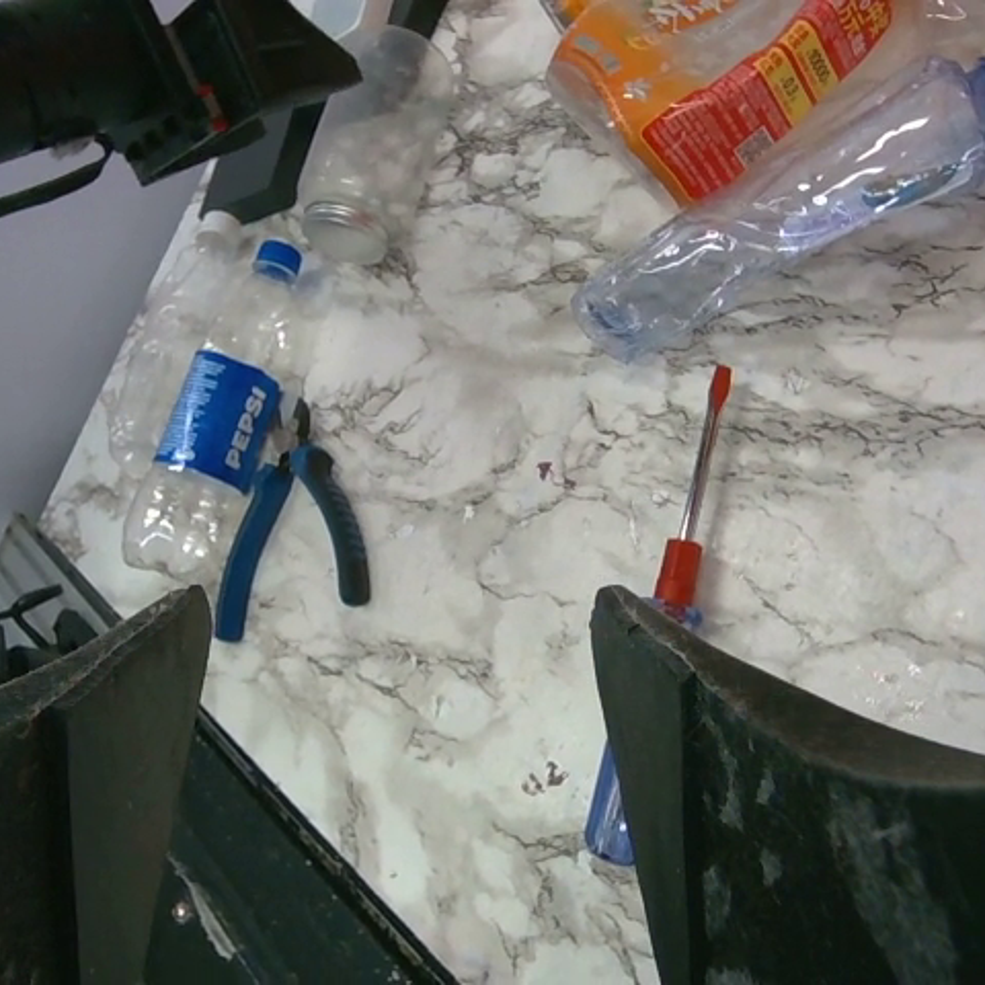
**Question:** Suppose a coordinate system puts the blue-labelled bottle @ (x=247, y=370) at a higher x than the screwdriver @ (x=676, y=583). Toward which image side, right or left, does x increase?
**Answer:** left

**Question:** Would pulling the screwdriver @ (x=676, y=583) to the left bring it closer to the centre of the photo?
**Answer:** yes

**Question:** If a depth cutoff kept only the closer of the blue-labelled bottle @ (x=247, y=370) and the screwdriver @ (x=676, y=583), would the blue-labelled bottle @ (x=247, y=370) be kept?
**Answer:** no

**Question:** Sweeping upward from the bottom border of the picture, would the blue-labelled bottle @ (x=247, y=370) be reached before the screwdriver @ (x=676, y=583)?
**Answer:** no

